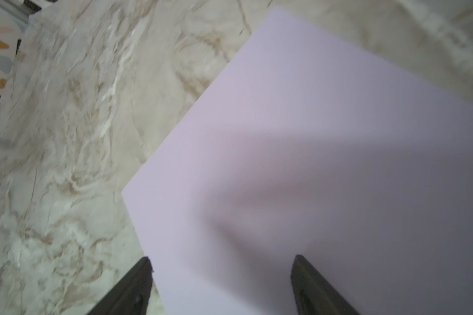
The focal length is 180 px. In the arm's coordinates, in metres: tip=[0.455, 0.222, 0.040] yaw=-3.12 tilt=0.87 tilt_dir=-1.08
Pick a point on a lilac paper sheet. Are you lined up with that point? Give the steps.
Lilac paper sheet: pixel (322, 157)
Spot straight below the gripper: (235, 258)
Gap right in the image ≈ 0.054 m
Gap up in the image ≈ 0.052 m
Image right, in the arm's axes = (cos(yaw), sin(yaw)) = (cos(-3.12), sin(-3.12)) = (-1.000, -0.022)
Image up, in the arm's axes = (-sin(yaw), cos(yaw)) = (0.022, -1.000)
Move = gap right × image right + gap up × image up = 0.054 × (-1.000, -0.022) + 0.052 × (0.022, -1.000) = (-0.053, -0.053) m
Goal = tip + move = (0.455, 0.222) + (-0.053, -0.053) = (0.402, 0.169) m
Length of the move = √((-0.053)² + (-0.053)²) = 0.075 m
Lined up (within 0.02 m)? 0.075 ≥ 0.02, so no
